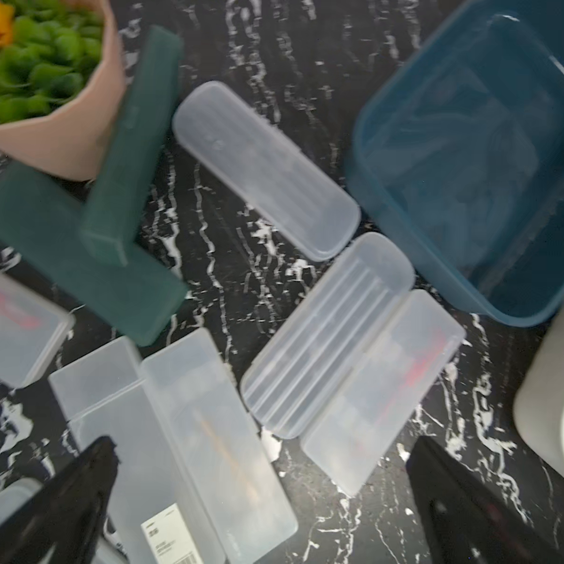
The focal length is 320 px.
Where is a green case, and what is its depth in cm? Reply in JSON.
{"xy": [114, 206], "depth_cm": 23.1}
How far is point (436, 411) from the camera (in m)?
0.341
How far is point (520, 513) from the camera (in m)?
0.339
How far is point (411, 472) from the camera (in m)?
0.101
